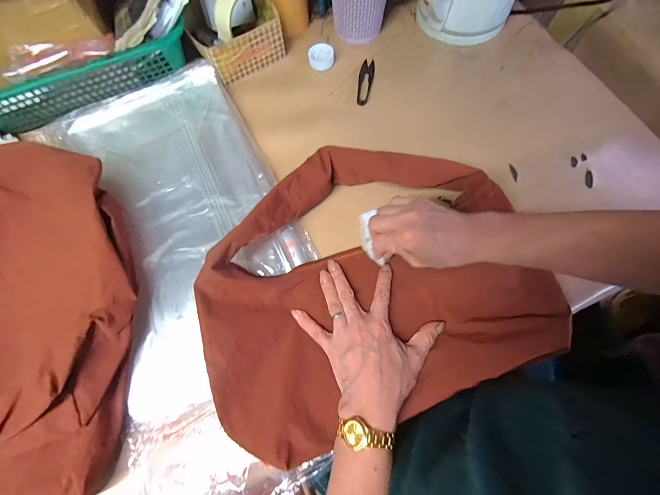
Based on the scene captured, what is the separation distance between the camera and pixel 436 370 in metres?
0.311

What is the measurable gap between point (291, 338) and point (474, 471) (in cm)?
20.5

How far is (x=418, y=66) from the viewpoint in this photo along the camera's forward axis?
0.477 metres

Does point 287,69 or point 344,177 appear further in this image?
point 287,69

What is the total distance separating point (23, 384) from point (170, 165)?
0.967ft

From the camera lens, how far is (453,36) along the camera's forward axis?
0.480 metres

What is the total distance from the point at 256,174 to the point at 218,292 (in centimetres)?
18.0

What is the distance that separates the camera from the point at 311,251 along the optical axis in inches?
15.00

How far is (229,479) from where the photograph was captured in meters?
0.304

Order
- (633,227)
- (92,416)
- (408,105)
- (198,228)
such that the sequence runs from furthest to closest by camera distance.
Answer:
1. (408,105)
2. (198,228)
3. (92,416)
4. (633,227)

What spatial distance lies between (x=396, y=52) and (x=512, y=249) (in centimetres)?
38.9

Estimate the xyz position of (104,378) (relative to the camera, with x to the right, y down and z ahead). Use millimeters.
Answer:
(-232, 135, 300)

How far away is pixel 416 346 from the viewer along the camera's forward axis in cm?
32.4

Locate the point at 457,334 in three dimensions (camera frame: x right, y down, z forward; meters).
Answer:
(0.148, 0.101, 0.339)

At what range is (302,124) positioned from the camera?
1.504 ft

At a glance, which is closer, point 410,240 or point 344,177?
point 410,240

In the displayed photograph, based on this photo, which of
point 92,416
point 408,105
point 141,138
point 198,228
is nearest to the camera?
point 92,416

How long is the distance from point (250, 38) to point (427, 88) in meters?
0.287

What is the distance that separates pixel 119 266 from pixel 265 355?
0.190 m

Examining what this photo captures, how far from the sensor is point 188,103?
44.7 centimetres

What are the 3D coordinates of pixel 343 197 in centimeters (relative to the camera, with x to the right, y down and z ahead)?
(1.8, -6.8, 40.3)

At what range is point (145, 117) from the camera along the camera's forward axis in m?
0.438

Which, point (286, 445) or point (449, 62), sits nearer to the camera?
point (286, 445)
